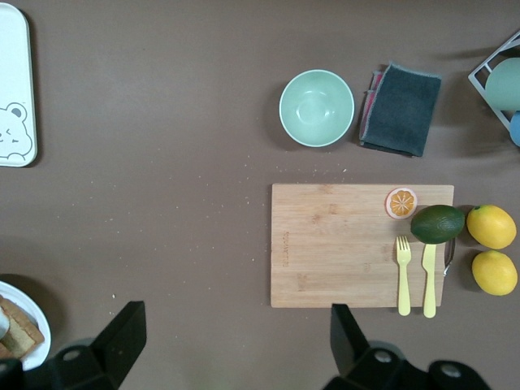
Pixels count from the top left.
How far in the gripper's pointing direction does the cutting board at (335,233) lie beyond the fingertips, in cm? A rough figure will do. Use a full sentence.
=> The axial distance from the jaws to the cutting board at (335,233) is 41 cm.
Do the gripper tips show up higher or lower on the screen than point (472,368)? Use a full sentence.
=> The gripper tips are higher in the image.
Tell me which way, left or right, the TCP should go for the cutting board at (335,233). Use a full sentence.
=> With the gripper as reference, the cutting board at (335,233) sits to the right.
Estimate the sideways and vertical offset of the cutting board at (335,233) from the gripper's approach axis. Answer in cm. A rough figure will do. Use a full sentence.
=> To center the cutting board at (335,233) on the tool axis, the gripper moves 15 cm to the right and 6 cm down.
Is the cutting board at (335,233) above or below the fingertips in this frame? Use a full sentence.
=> The cutting board at (335,233) appears above the fingertips in the frame.
